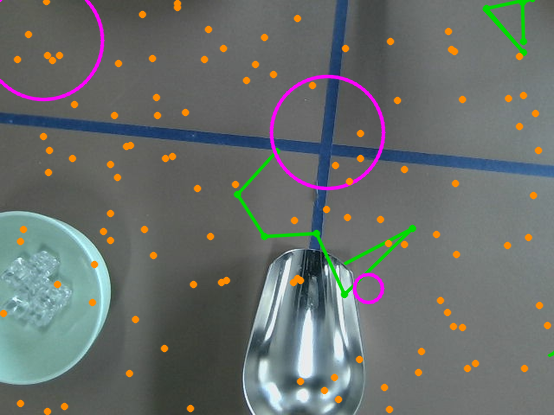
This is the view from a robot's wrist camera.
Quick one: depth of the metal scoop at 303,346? 32.8 cm
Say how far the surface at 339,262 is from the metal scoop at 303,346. 7.7 cm
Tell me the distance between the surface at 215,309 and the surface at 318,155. 16.4 cm
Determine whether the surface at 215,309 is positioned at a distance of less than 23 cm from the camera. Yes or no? No
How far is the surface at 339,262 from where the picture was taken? 34.6 cm
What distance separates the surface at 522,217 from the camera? 34.4 cm
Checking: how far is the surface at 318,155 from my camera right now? 35.1 cm
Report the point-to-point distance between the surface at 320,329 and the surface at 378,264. 7.5 cm
